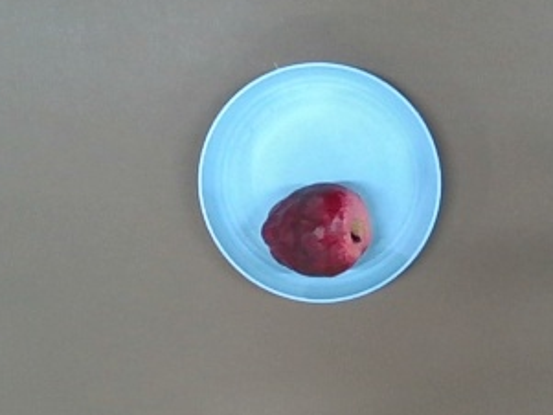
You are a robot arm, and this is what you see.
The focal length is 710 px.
1. Hmm, which would you say is smaller in real life, the dark red apple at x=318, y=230 or the blue plate at x=309, y=123?
dark red apple
2. Measured from the camera's view, what's the offset of the blue plate at x=309, y=123 from the dark red apple at x=318, y=230 in left/right, up/down and forward/back? Measure in inches. Count left and up and forward as positive.
+0.4, +3.4, +1.6
